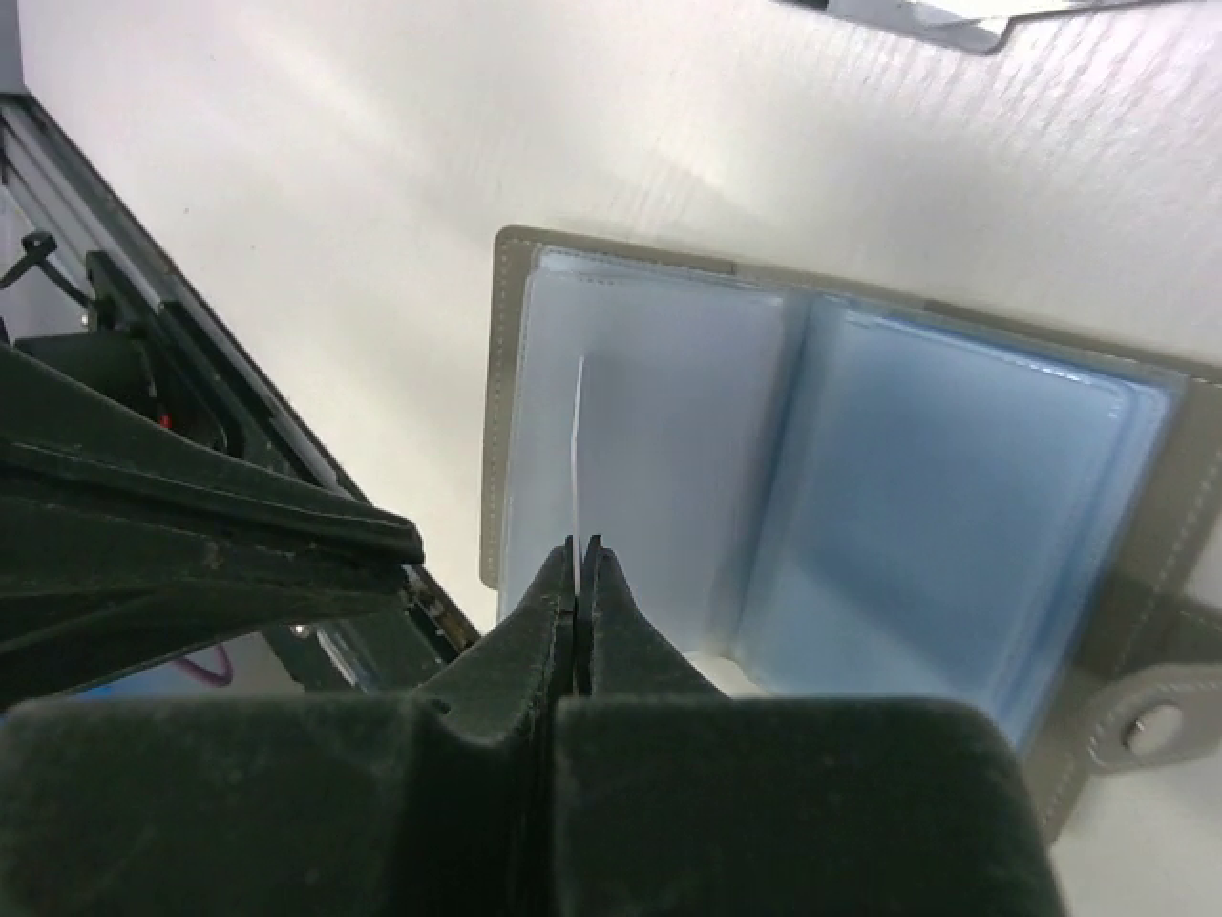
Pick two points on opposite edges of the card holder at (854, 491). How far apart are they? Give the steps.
Physical size ≈ 18.2 cm
Edge pixels: (488, 386), (1128, 605)
Apparent size = √((1128 - 488)² + (605 - 386)²) = 676 px
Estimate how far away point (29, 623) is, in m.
0.110
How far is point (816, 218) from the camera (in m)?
0.163
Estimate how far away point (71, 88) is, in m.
0.442
